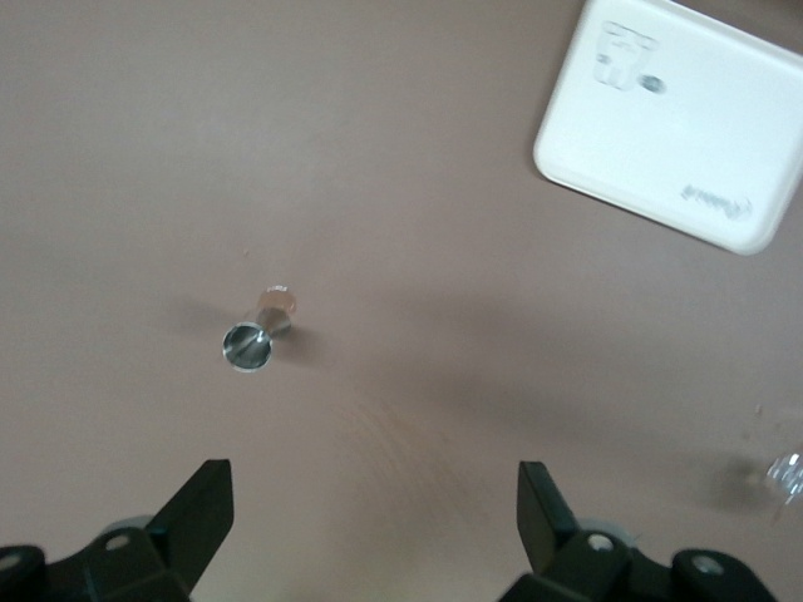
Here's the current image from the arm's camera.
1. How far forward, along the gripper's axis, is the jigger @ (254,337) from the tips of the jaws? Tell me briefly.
Along the gripper's pointing direction, the jigger @ (254,337) lies ahead of the fingertips by 31 centimeters.
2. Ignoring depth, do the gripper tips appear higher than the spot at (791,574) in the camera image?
Yes.
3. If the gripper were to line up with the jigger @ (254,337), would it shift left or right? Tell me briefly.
Relative to my fingers, the jigger @ (254,337) is on my left.
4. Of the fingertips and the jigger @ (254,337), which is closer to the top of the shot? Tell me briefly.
The jigger @ (254,337) is closer to the top edge than the fingertips.
